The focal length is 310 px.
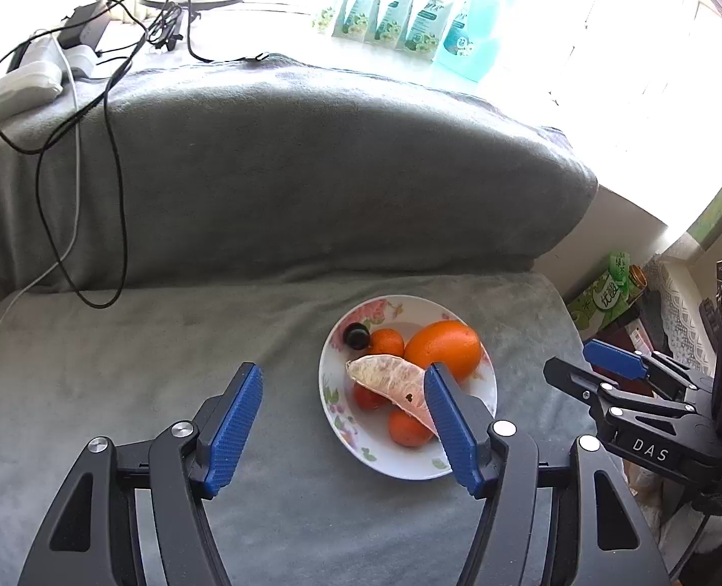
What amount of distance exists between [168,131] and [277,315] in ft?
0.642

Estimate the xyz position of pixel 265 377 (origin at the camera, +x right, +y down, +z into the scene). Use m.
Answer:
(-0.084, 0.075, 0.259)

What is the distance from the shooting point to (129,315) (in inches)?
9.65

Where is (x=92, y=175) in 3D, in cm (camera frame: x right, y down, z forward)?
(-21.2, -9.3, 16.3)

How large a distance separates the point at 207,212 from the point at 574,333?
51.2 centimetres

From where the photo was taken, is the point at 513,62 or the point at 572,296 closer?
the point at 572,296

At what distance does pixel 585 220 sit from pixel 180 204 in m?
0.628

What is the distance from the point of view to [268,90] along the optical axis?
0.177 metres

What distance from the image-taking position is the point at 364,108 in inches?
8.02

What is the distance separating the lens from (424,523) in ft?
0.709

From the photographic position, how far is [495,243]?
1.271ft

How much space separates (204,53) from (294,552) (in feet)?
1.642

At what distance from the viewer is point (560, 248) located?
0.506 meters

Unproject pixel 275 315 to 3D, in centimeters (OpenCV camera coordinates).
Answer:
(-8.4, 2.2, 29.5)

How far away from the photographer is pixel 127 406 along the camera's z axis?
20.3cm

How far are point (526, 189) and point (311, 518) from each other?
39.9 centimetres

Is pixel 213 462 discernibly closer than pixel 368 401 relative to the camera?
Yes

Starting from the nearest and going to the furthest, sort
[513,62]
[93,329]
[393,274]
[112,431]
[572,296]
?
[112,431] → [93,329] → [393,274] → [572,296] → [513,62]

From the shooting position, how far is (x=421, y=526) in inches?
8.43

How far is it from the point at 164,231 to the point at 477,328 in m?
0.357

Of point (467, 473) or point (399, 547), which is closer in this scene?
point (467, 473)

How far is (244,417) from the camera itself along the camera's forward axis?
9.2cm

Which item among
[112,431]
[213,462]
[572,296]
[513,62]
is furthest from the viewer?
[513,62]
